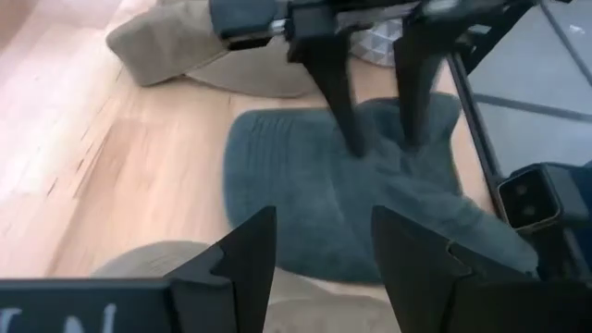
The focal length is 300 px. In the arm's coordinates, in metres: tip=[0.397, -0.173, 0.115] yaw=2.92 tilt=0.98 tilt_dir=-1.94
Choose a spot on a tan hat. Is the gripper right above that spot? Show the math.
Tan hat: pixel (167, 46)
Where the gripper would land: (285, 285)
Gap right in the image ≈ -0.107 m
Gap up in the image ≈ 0.179 m
Image right, in the arm's axes = (cos(yaw), sin(yaw)) = (cos(2.92), sin(2.92)) = (-0.976, 0.220)
Image up, in the arm's axes = (-sin(yaw), cos(yaw)) = (-0.220, -0.976)
Move = gap right * image right + gap up * image up = -0.107 * (-0.976, 0.220) + 0.179 * (-0.220, -0.976) = (0.065, -0.198) m
New position = tip + move = (0.397, -0.173) + (0.065, -0.198) = (0.462, -0.371) m
Distance to move = sqrt(0.065^2 + (-0.198)^2) = 0.208 m
Lined up (within 0.02 m)? 0.208 >= 0.02, so no
